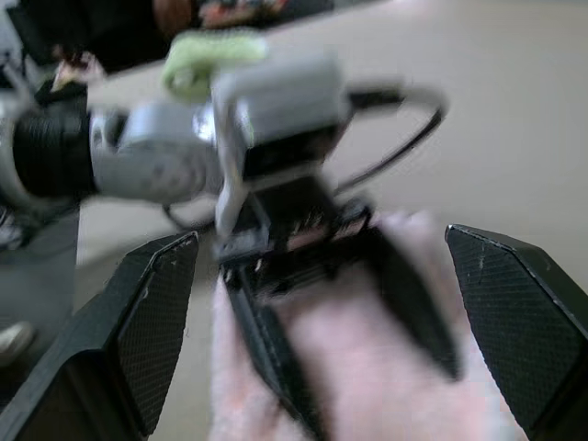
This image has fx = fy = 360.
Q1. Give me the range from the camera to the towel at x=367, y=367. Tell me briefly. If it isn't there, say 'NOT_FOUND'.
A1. Roughly 15.4 cm from the viewpoint.

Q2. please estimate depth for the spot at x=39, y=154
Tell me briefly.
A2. Roughly 21.7 cm from the viewpoint.

